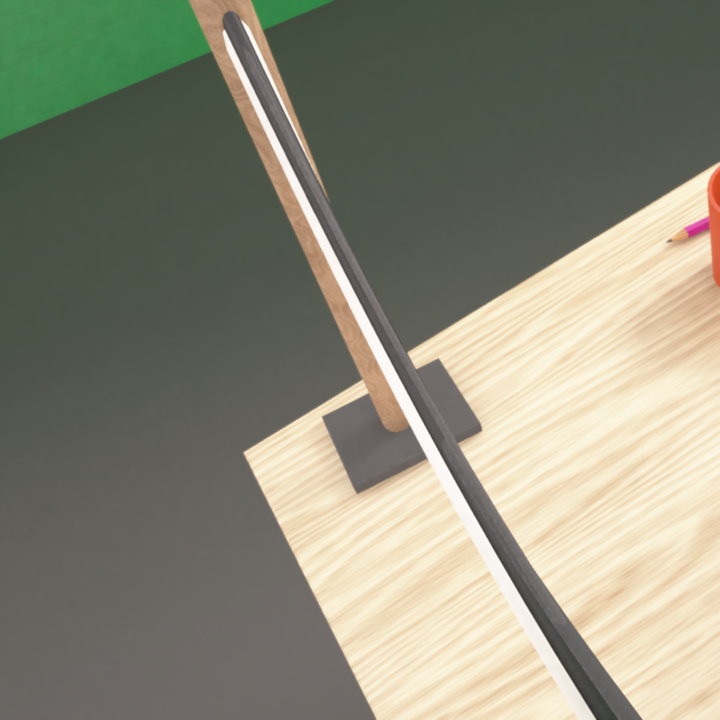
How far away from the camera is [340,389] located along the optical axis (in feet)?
5.340

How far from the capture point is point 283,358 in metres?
1.730

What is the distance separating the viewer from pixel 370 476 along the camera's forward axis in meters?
0.549

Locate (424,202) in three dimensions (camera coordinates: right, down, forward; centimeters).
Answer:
(17.3, -42.3, 192.9)

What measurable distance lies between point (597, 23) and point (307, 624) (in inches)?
76.67

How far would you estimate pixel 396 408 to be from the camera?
21.34 inches

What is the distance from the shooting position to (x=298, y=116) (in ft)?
7.688

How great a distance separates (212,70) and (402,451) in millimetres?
2489

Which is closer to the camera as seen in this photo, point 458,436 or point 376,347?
point 376,347

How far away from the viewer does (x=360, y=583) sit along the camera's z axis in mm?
515

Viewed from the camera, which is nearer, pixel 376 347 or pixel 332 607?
pixel 376 347

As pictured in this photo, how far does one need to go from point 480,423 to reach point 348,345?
0.134 meters

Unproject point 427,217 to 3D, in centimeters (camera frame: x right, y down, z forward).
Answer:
(17.7, -37.5, 189.0)

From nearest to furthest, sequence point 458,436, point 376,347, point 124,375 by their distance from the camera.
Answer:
point 376,347 < point 458,436 < point 124,375

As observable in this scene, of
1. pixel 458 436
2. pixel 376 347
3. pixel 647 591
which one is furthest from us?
pixel 458 436

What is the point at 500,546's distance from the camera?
25.7 cm

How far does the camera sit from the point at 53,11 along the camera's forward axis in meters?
2.534

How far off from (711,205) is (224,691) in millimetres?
1159

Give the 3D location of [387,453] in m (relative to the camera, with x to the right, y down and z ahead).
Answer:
(0.022, 0.072, 0.556)

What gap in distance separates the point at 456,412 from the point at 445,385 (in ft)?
0.094

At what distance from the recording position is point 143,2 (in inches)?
101.92

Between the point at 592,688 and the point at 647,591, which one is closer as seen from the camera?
the point at 592,688

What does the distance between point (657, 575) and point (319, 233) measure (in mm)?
317
